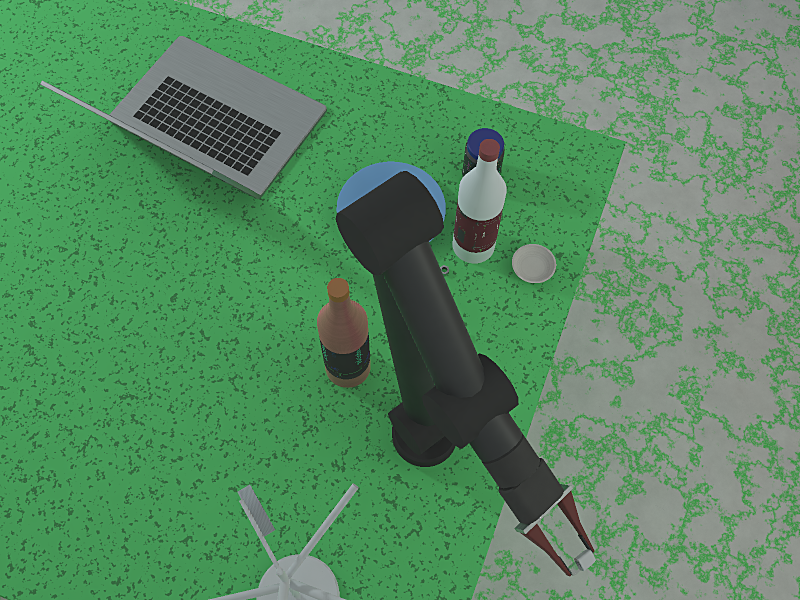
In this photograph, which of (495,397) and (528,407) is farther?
(528,407)

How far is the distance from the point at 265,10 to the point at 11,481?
5.852 ft

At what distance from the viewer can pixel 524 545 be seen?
6.836 feet

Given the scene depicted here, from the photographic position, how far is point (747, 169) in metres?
2.527

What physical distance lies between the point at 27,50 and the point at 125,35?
194 millimetres

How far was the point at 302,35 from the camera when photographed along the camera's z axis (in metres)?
2.722

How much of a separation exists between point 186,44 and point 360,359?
31.42 inches

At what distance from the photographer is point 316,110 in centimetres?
172.9

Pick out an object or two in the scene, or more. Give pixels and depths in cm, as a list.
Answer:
- plug (582,562): 114.2 cm
- bottle (344,337): 132.6 cm

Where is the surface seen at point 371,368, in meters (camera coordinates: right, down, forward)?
(-0.048, 0.115, 1.518)

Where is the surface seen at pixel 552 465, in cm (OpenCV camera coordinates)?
(36.4, 39.6, 216.4)

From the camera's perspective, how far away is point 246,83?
175.6cm

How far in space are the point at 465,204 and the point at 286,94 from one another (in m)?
0.502

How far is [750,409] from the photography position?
2227 mm

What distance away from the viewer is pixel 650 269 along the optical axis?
2.391m

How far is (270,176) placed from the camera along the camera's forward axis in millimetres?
1665

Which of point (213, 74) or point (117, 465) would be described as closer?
point (117, 465)

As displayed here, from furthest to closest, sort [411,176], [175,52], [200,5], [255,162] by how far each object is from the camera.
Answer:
[200,5], [175,52], [255,162], [411,176]
